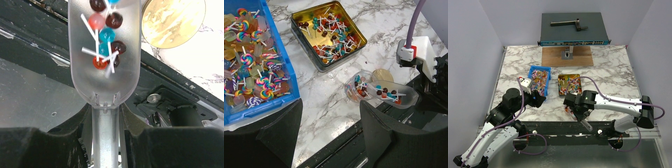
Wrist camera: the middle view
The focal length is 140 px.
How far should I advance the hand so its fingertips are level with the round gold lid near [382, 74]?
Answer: approx. 24.3 centimetres
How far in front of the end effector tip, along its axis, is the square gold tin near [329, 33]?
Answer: approx. 33.5 centimetres
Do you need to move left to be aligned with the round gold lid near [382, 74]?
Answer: no
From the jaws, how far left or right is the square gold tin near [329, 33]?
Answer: 1.9 centimetres to the left
